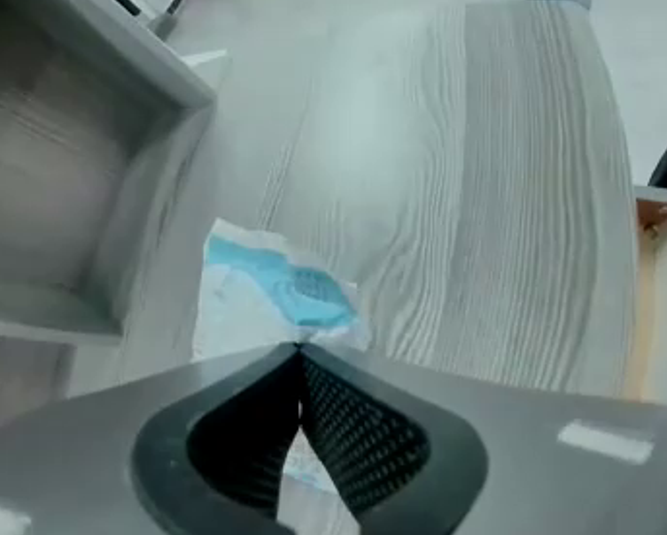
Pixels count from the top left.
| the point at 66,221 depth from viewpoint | 9.3 inches |
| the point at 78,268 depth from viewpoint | 10.2 inches |
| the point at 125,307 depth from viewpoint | 9.0 inches |
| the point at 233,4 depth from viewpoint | 65.4 inches |
